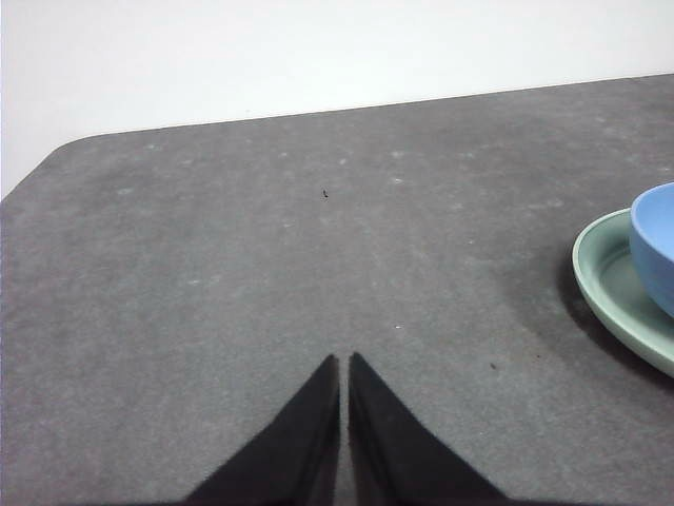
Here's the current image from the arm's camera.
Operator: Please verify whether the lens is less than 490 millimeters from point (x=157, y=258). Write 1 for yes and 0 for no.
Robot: 1
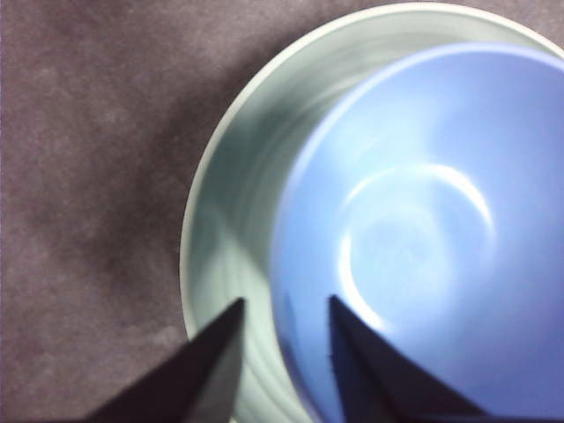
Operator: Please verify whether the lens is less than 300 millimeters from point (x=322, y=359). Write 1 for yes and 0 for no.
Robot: 1
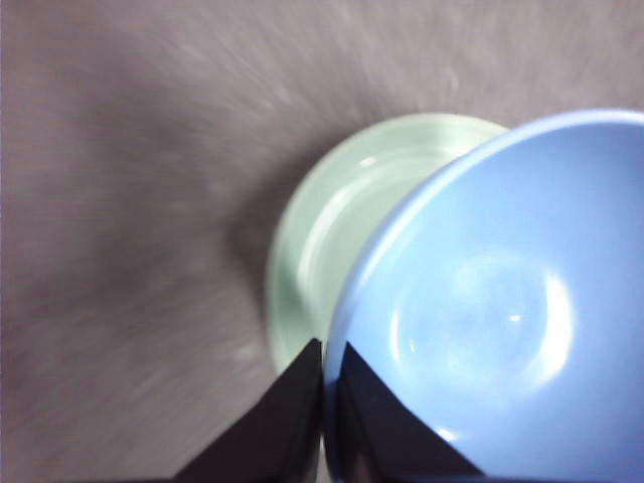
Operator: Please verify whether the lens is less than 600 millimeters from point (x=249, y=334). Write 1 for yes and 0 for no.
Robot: 1
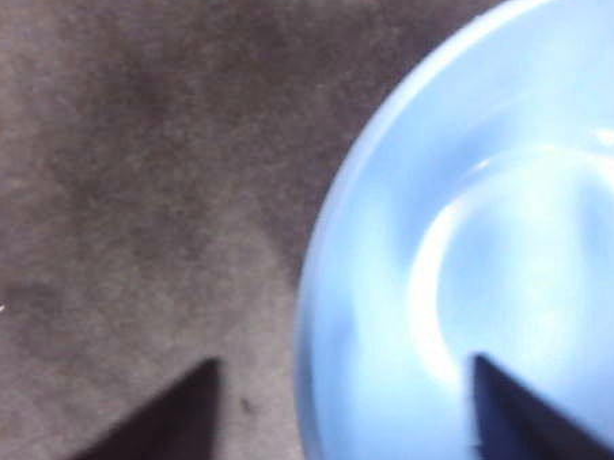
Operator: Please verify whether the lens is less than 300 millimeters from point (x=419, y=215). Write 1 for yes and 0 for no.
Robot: 1
